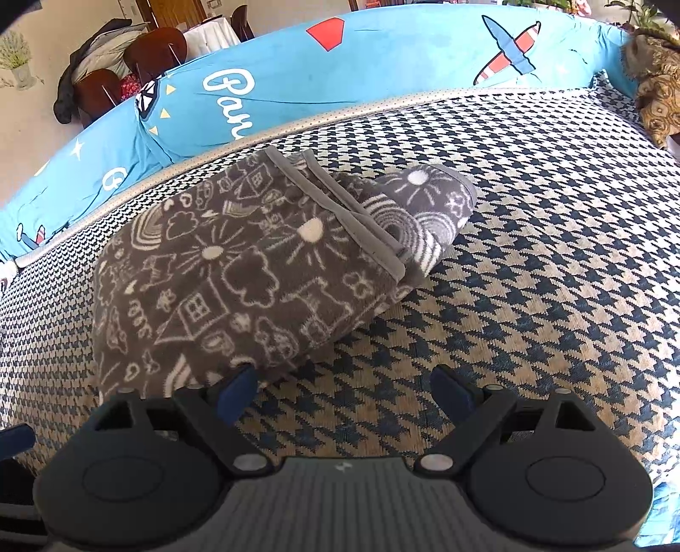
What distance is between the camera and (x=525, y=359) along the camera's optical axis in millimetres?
169

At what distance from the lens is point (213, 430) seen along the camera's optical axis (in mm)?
68

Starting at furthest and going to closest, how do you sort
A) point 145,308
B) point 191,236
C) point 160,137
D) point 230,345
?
point 160,137
point 191,236
point 145,308
point 230,345

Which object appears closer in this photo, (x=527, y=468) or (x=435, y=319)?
(x=527, y=468)

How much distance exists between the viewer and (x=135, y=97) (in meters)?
0.40

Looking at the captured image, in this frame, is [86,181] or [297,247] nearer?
[297,247]

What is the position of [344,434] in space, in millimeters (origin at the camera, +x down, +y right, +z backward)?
(80, 1, -172)

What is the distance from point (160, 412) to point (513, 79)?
62.3 centimetres

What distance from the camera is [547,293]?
0.614 ft

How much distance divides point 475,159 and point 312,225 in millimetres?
224

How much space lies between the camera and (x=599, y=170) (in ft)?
0.81

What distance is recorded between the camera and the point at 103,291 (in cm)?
20.4

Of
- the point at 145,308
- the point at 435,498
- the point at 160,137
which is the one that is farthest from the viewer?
the point at 160,137

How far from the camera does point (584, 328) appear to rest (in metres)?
0.16

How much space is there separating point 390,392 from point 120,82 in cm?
200.6

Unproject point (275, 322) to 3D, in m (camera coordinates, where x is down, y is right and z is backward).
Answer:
(0.015, -0.036, -0.165)

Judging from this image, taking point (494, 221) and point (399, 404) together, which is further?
point (494, 221)

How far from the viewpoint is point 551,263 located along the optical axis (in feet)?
0.65

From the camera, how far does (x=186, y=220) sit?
0.786 feet

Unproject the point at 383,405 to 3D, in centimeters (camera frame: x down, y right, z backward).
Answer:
(6.5, 2.4, -17.7)

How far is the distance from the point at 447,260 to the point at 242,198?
0.18 metres

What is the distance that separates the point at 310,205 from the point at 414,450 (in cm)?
17.2

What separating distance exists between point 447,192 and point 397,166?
131 mm
